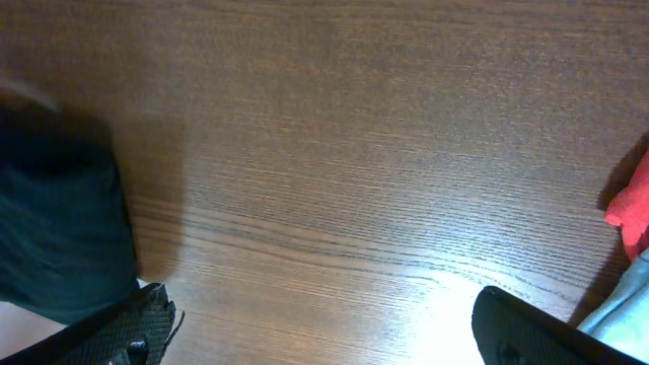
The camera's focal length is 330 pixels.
Query: Please tell me the depth of point x=507, y=76 as seen from the camera.
(A) 0.10 m
(B) 0.34 m
(C) 0.19 m
(D) 0.63 m
Result: (C) 0.19 m
Query: Find the depth of point x=232, y=306.
(A) 0.27 m
(B) 0.53 m
Result: (A) 0.27 m
Query: In this picture, how far from the camera is point x=496, y=99?
(A) 0.19 m
(B) 0.11 m
Result: (A) 0.19 m
Query: Can you measure point x=55, y=206 to point x=507, y=76?
(A) 0.30 m
(B) 0.20 m
Result: (A) 0.30 m
Query: Let me check the distance from point x=506, y=197 to point x=278, y=78.
(A) 0.07 m
(B) 0.11 m
(C) 0.25 m
(D) 0.16 m
Result: (D) 0.16 m
Query: What's the distance to point x=278, y=78 from the camera position?
(A) 0.35 m
(B) 0.21 m
Result: (B) 0.21 m
Query: distance from camera to point x=55, y=206?
(A) 0.22 m
(B) 0.84 m
(C) 0.54 m
(D) 0.34 m
Result: (A) 0.22 m
Query: What's the camera's distance to point x=414, y=260?
(A) 0.14 m
(B) 0.08 m
(C) 0.23 m
Result: (C) 0.23 m
